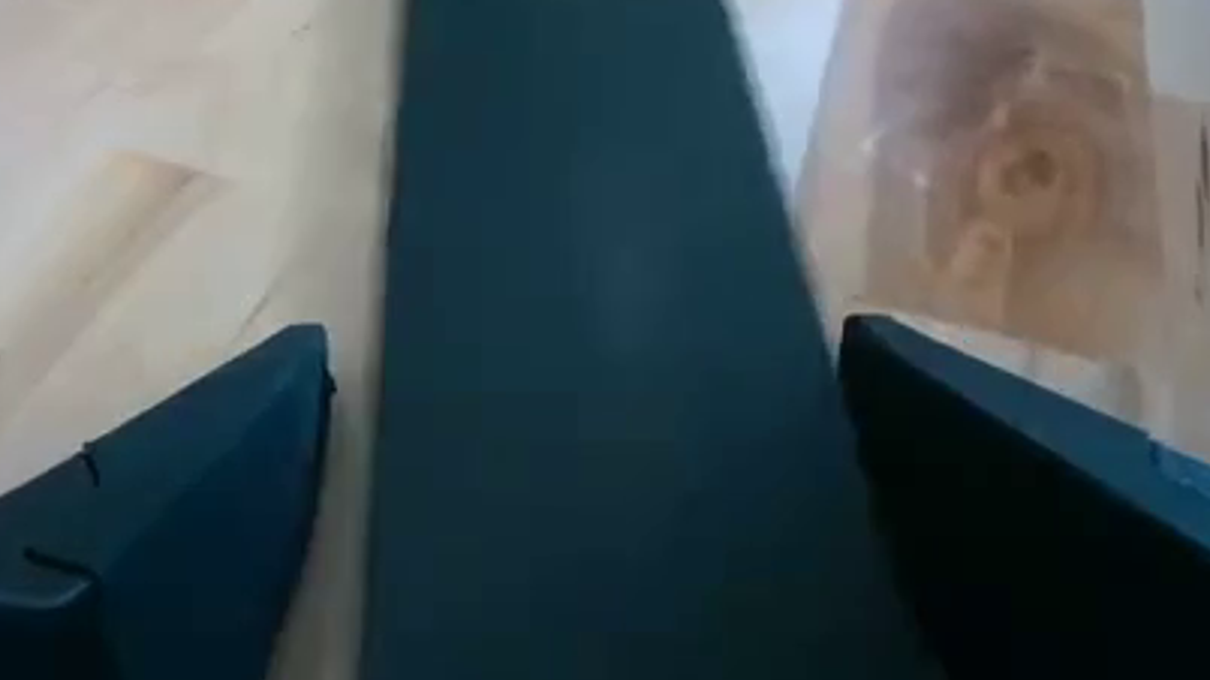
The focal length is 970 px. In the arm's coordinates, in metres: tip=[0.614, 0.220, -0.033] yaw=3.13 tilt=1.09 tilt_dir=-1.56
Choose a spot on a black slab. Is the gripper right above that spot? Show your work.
Black slab: pixel (591, 332)
Going straight down, the gripper lands at: (619, 374)
Error right in the picture ≈ -0.003 m
Error up in the picture ≈ 0.000 m
Picture right, in the arm's axes = (cos(yaw), sin(yaw)) = (cos(3.13), sin(3.13)) = (-1.000, 0.012)
Picture up, in the arm's axes = (-sin(yaw), cos(yaw)) = (-0.012, -1.000)
Move = error right × picture right + error up × picture up = -0.003 × (-1.000, 0.012) + 0.000 × (-0.012, -1.000) = (0.003, 0.000) m
Goal = tip + move = (0.614, 0.220) + (0.003, 0.000) = (0.617, 0.220) m
Length of the move = √(0.003² + 0.000²) = 0.003 m
Lined up (within 0.02 m)? 0.003 < 0.02, so yes
